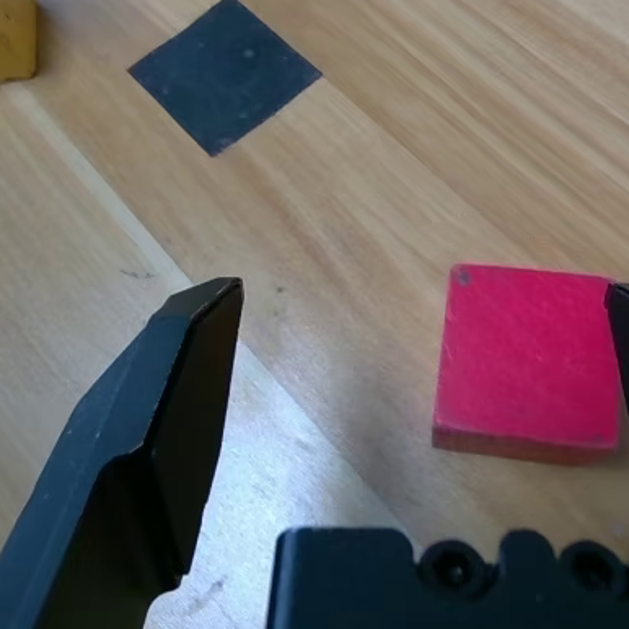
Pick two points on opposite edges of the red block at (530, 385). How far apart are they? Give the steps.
True span ≈ 4.8 cm
Endpoints: (523, 458), (542, 270)
Span in pixels = √((542 − 523)² + (458 − 270)²) = 189 px
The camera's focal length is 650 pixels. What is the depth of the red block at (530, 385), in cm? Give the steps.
Distance = focal length × true span / span in pixels = 650 × 4.8 / 189 = 16.5 cm
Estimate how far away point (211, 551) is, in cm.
16.9
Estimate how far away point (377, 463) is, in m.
0.174
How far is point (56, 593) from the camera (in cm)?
6.2
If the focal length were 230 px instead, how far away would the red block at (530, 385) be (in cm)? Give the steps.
Distance = focal length × true span / span in pixels = 230 × 4.8 / 189 = 5.8 cm
